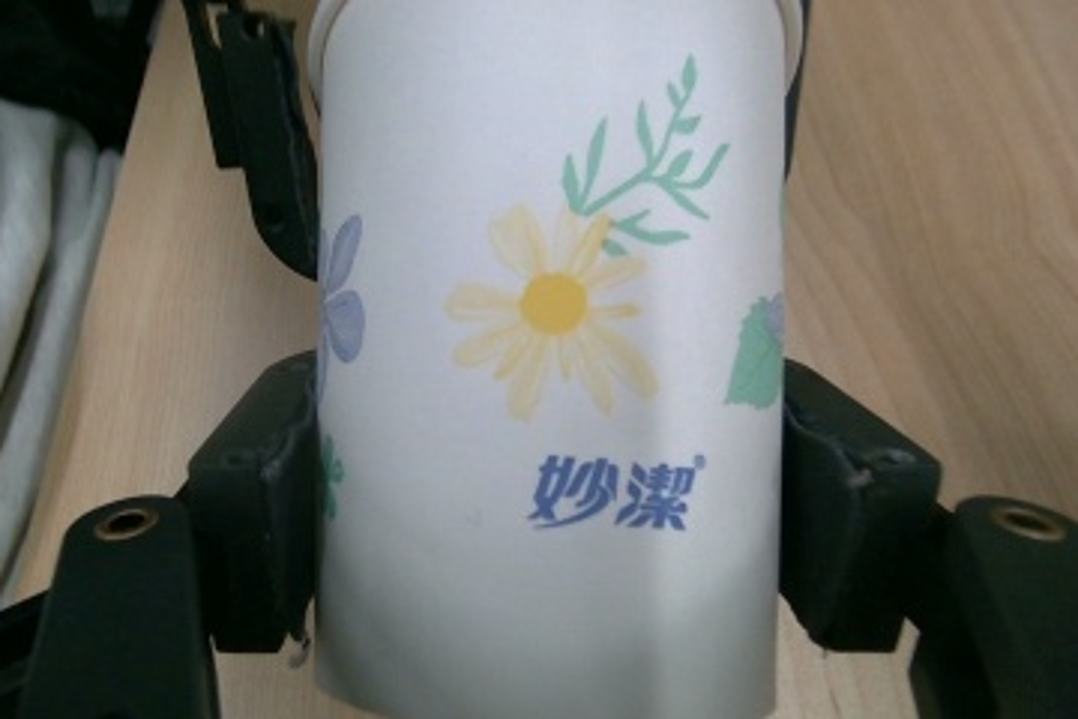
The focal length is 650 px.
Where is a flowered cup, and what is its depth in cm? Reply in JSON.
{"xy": [552, 136], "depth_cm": 6.5}
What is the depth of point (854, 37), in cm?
24.8
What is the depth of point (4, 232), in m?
0.23
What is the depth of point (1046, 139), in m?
0.22
